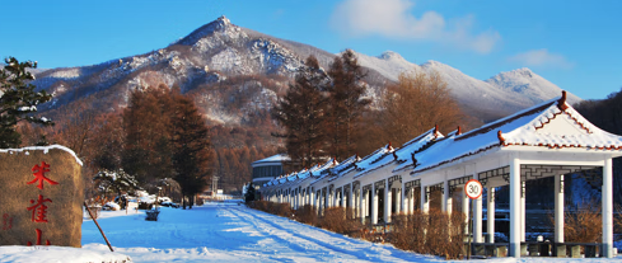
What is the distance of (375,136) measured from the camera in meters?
53.1

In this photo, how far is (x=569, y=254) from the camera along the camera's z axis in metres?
15.4

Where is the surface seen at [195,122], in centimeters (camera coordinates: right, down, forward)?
(-1413, -109, 7268)

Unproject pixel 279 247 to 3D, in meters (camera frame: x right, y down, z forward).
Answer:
(-0.99, 3.59, 18.45)

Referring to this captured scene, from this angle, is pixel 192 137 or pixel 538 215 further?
pixel 192 137

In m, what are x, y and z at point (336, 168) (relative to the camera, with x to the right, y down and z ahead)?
(1.53, 2.23, 36.07)

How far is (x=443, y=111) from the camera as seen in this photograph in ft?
155

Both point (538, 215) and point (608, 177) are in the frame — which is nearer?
point (608, 177)

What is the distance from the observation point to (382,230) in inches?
963

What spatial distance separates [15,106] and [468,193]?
21027 mm

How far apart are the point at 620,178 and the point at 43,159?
232 ft

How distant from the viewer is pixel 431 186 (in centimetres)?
2232

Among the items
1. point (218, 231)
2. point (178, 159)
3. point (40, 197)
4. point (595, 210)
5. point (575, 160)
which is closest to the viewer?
point (40, 197)

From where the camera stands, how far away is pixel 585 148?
14.5 metres

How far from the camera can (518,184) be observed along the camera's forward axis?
14.7m

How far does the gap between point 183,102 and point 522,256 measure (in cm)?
6344

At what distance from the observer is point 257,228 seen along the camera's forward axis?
29.0 m

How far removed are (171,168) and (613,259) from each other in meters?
58.2

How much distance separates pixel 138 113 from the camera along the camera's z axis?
6897 cm

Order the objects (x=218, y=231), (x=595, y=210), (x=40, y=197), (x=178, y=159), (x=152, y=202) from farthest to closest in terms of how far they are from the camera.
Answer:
(x=178, y=159) → (x=152, y=202) → (x=218, y=231) → (x=595, y=210) → (x=40, y=197)

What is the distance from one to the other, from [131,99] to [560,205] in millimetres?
61694

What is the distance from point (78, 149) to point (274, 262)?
33544mm

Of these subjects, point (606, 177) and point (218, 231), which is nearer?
point (606, 177)
